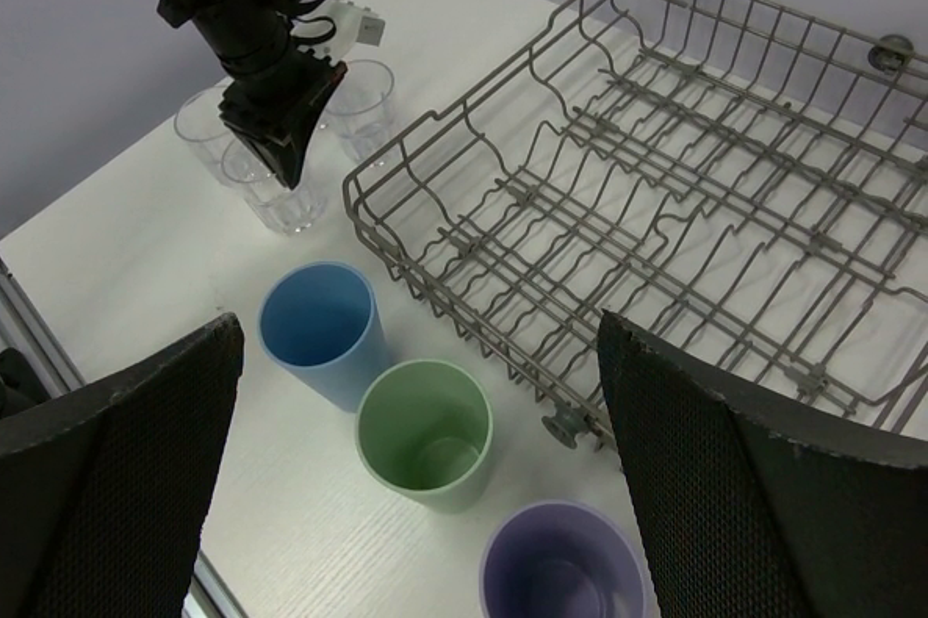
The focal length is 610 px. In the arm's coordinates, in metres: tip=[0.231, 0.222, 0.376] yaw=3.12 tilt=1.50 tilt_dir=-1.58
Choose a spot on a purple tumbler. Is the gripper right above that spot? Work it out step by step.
Purple tumbler: pixel (557, 562)
Where the gripper would land: (487, 531)
Offset right in the picture ≈ 0.041 m
Offset up in the picture ≈ 0.000 m
Picture right, in the arm's axes = (cos(yaw), sin(yaw)) = (cos(3.12), sin(3.12)) = (-1.000, 0.022)
Picture up, in the arm's axes = (-sin(yaw), cos(yaw)) = (-0.022, -1.000)
Move = offset right × picture right + offset up × picture up = 0.041 × (-1.000, 0.022) + 0.000 × (-0.022, -1.000) = (-0.041, 0.001) m
Target = tip + move = (0.231, 0.222) + (-0.041, 0.001) = (0.190, 0.223) m
Distance to move = √((-0.041)² + 0.001²) = 0.041 m
Lined up (within 0.02 m)? 0.041 ≥ 0.02, so no
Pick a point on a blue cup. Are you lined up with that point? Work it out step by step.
Blue cup: pixel (318, 324)
Where the gripper would land: (487, 531)
Offset right in the picture ≈ -0.130 m
Offset up in the picture ≈ 0.171 m
Picture right, in the arm's axes = (cos(yaw), sin(yaw)) = (cos(3.12), sin(3.12)) = (-1.000, 0.022)
Picture up, in the arm's axes = (-sin(yaw), cos(yaw)) = (-0.022, -1.000)
Move = offset right × picture right + offset up × picture up = -0.130 × (-1.000, 0.022) + 0.171 × (-0.022, -1.000) = (0.126, -0.174) m
Target = tip + move = (0.231, 0.222) + (0.126, -0.174) = (0.357, 0.048) m
Distance to move = √(0.126² + (-0.174)²) = 0.215 m
Lined up (within 0.02 m)? 0.215 ≥ 0.02, so no
